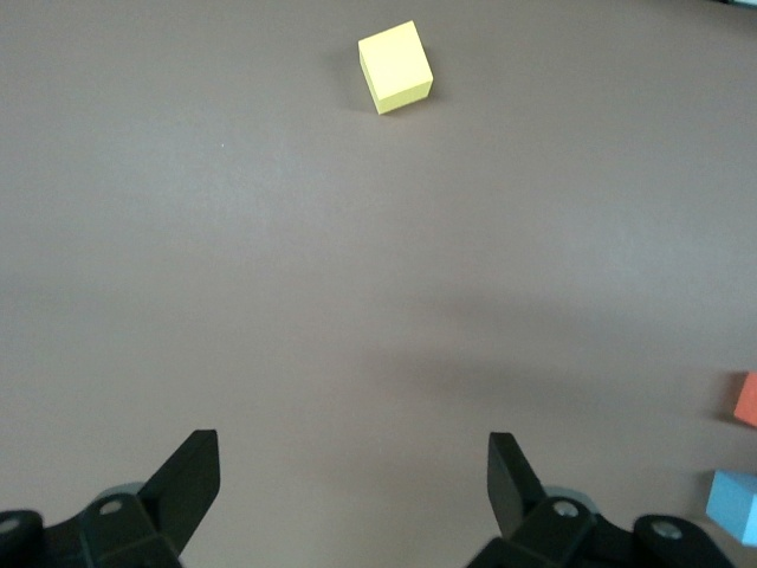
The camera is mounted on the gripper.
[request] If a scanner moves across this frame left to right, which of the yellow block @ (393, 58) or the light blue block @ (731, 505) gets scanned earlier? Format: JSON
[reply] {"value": "the yellow block"}
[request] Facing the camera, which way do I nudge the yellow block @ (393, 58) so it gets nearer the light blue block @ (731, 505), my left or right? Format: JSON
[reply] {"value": "left"}
